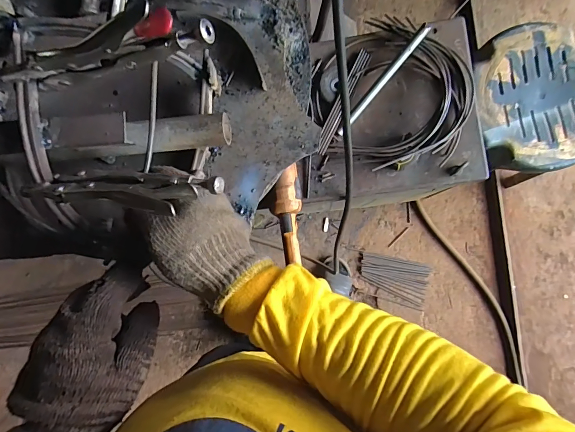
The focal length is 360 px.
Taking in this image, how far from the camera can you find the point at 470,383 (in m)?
0.24

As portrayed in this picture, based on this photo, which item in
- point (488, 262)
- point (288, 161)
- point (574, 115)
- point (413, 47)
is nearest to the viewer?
point (288, 161)

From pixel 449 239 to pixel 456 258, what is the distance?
0.06 metres

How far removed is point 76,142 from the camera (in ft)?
1.02

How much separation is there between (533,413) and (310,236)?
1.00m

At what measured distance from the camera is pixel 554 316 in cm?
114.7

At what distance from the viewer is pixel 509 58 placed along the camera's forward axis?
0.79m

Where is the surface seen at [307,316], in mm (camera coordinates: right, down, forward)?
(15, 74, 266)

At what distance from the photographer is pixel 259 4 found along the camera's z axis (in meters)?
0.41

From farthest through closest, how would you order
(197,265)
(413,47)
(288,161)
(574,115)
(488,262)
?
(488,262), (574,115), (413,47), (288,161), (197,265)

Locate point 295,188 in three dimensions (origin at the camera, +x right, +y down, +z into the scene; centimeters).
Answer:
(1.4, -5.0, 65.7)

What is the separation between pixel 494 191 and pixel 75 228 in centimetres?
119.7

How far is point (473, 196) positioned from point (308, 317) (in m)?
1.09

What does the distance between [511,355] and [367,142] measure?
2.957 feet

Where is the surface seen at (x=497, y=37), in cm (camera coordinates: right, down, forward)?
(45.8, -38.8, 78.6)

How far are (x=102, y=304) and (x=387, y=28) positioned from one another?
69.0cm

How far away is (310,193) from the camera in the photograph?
0.71 m

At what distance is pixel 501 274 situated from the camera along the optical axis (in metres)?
1.14

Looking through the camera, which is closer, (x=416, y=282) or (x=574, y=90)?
(x=574, y=90)

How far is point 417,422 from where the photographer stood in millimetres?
239

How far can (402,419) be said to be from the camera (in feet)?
0.80

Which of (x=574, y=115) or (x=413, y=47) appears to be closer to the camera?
(x=413, y=47)
